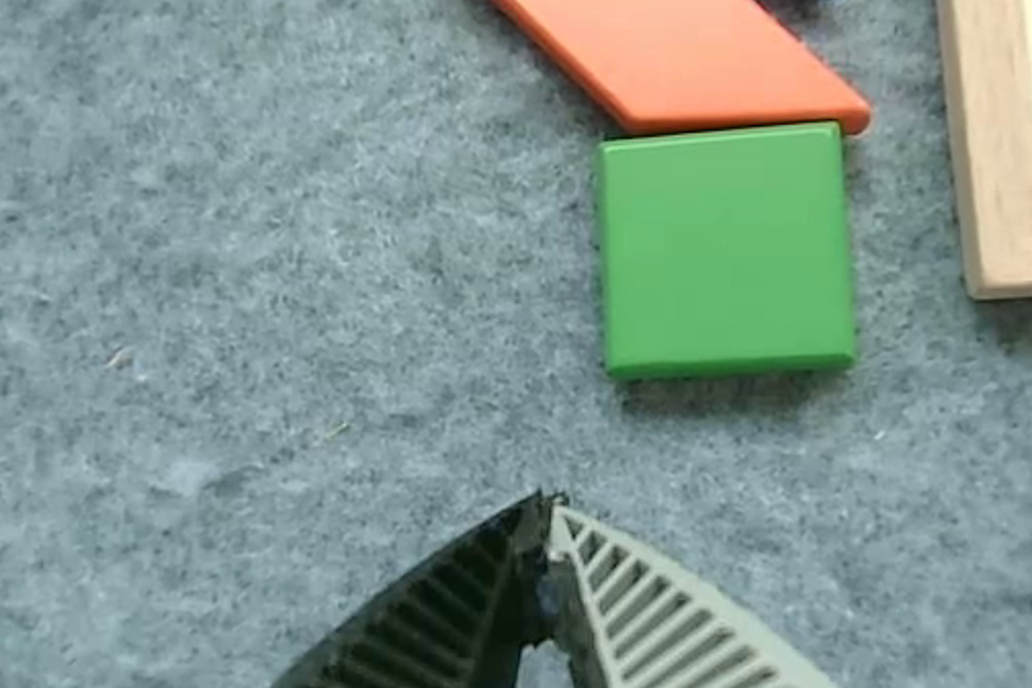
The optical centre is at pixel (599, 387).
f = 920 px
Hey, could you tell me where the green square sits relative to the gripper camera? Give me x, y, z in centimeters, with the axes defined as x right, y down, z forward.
(1.8, -2.0, 13.0)

